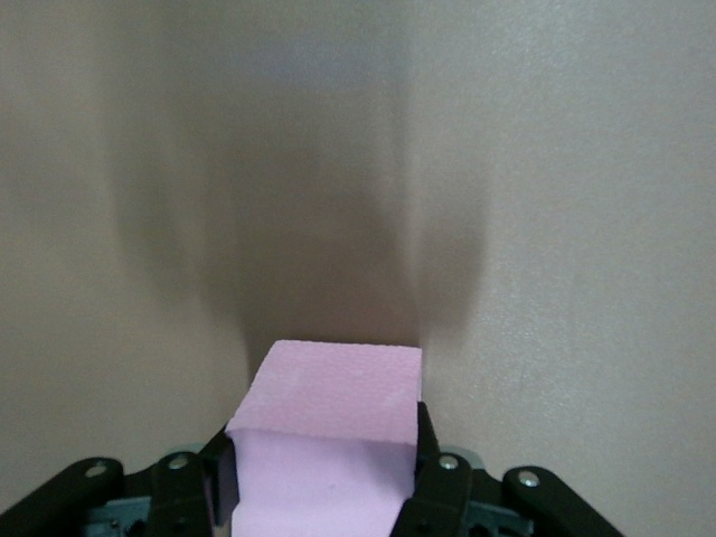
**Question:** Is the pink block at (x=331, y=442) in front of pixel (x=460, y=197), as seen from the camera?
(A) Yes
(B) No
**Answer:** (A) Yes

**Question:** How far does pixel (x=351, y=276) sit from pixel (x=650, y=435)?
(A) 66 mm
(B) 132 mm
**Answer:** (B) 132 mm

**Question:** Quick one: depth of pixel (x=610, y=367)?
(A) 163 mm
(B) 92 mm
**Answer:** (A) 163 mm

